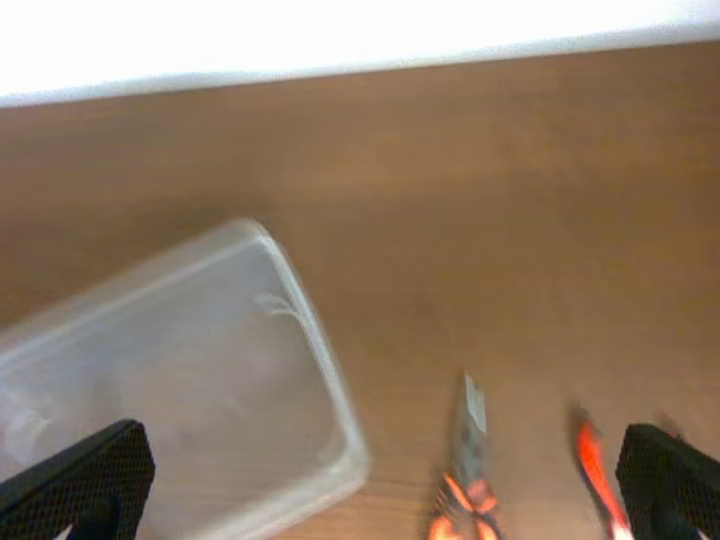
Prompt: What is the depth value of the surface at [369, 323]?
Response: Close to 413mm.

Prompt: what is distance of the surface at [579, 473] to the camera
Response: Roughly 350mm from the viewpoint.

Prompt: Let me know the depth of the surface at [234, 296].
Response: Approximately 439mm.

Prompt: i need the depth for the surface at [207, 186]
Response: It's about 482mm away.

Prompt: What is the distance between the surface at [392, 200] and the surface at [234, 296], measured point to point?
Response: That's roughly 166mm.

